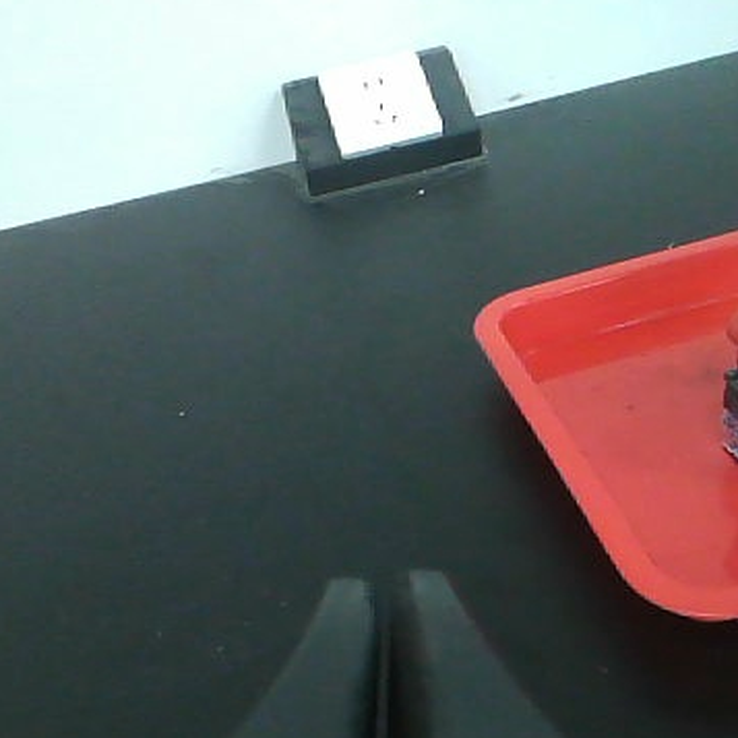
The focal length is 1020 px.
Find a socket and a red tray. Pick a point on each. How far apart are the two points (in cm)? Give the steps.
Socket: at (383, 118), depth ≈ 82.4 cm
Red tray: at (612, 356), depth ≈ 56.6 cm
Gap in the image plane ≈ 23.7 cm
Depth gap = 82.4 − 56.6 = 25.8 cm
Straight-line distance = √(gap in the image plane² + depth gap²) = √(23.7² + 25.8²) = 35.0 cm
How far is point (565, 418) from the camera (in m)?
0.53
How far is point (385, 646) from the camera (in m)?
0.32
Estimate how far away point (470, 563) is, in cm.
45.8
